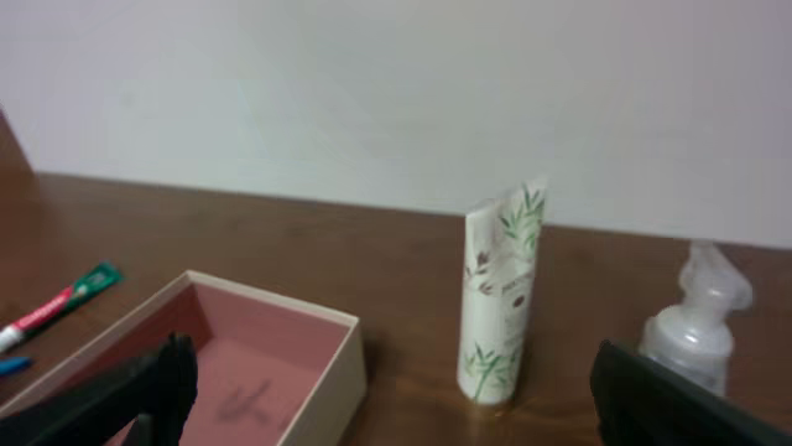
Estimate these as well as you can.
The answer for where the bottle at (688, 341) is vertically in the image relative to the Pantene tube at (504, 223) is down.
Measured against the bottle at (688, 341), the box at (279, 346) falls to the left in the image.
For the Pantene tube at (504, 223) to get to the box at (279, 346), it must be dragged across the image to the left.
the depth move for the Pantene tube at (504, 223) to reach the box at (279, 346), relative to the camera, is farther
